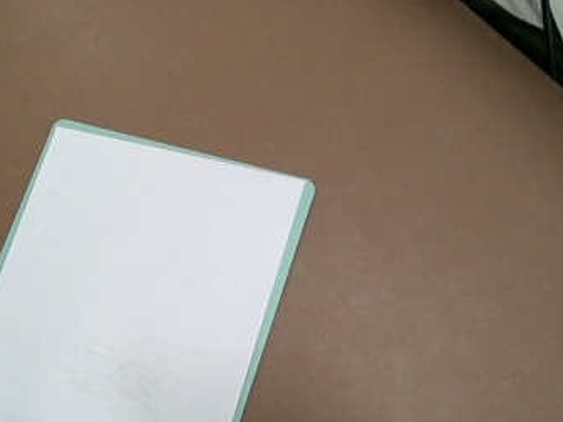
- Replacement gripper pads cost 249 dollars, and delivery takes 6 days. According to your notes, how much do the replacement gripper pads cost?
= The replacement gripper pads cost 249 dollars.
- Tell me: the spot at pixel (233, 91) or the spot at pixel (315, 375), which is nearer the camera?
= spot at pixel (315, 375)
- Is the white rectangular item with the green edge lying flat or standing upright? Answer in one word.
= Flat
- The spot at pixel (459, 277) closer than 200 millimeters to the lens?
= no
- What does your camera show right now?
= A white rectangular board or sheet with a pale green border lies on a plain brown surface, with something black and white in the top right corner.
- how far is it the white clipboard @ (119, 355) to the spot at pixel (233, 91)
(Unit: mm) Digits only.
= 219
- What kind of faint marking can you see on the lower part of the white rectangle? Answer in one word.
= Smudge
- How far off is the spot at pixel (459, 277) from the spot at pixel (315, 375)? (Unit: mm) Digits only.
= 117
